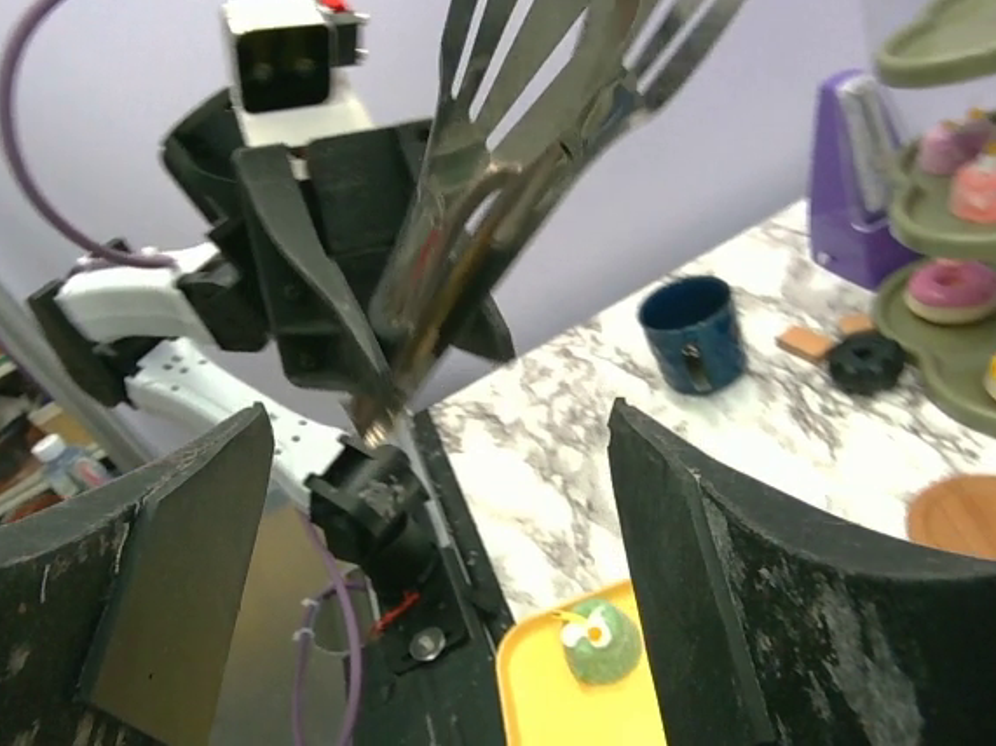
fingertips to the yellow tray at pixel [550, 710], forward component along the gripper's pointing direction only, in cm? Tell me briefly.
I'd say 2.2 cm.
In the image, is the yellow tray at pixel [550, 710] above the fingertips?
No.
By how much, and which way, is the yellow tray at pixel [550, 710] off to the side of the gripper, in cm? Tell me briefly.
It comes to 6.4 cm right.
